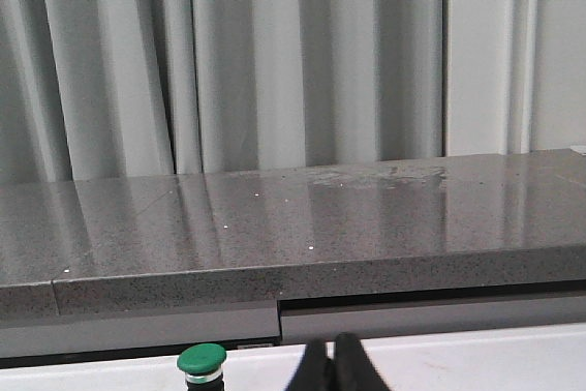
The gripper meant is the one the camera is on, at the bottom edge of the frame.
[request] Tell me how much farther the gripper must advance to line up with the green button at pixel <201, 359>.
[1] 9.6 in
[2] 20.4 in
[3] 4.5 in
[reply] [1]
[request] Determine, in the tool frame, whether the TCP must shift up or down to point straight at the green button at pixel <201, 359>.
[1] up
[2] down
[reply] [2]
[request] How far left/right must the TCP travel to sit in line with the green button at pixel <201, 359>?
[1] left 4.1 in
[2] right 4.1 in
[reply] [1]
